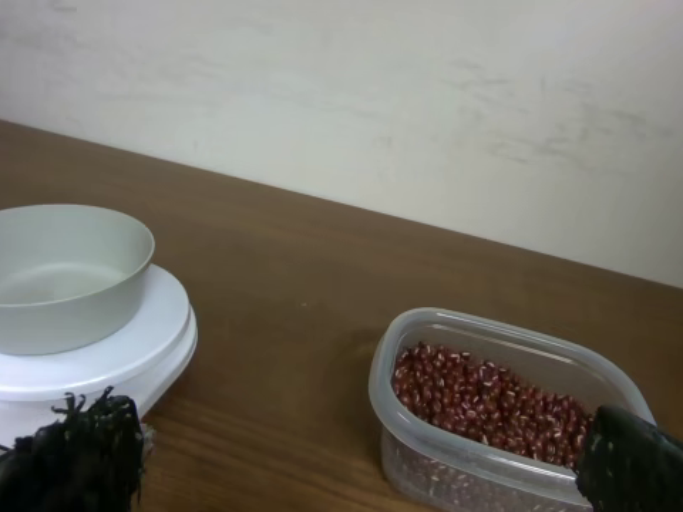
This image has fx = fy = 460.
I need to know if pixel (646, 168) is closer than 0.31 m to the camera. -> No.
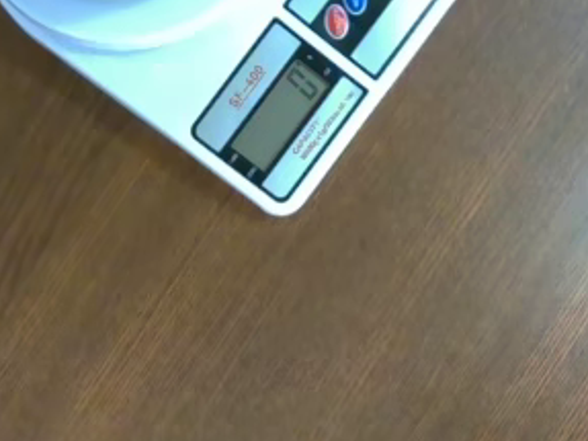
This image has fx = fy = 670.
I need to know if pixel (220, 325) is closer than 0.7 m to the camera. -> Yes.
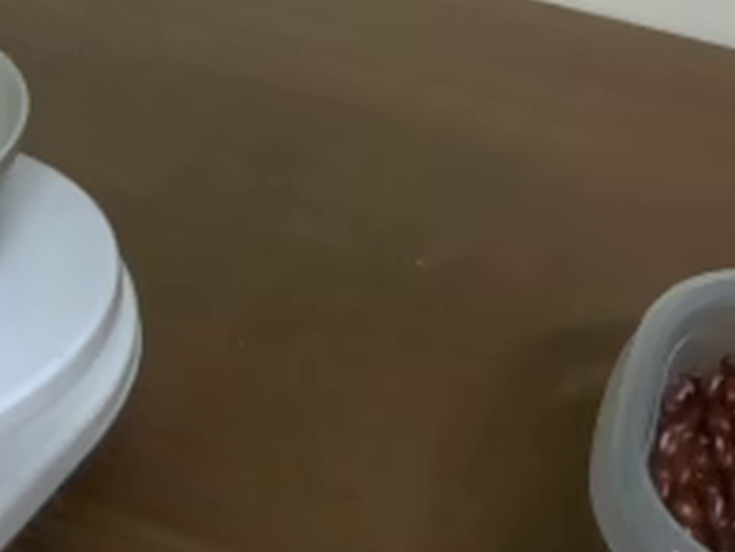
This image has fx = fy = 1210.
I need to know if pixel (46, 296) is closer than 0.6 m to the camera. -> Yes.
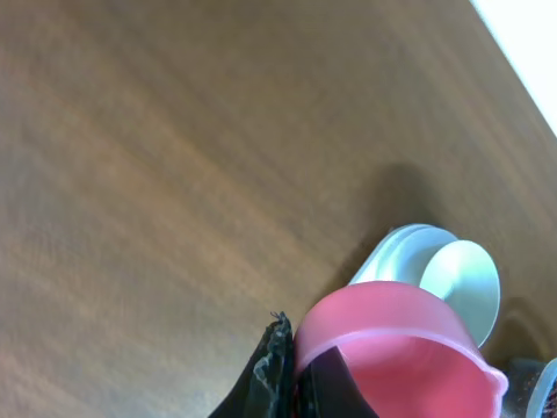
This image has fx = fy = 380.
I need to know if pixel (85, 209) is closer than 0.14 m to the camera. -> No.
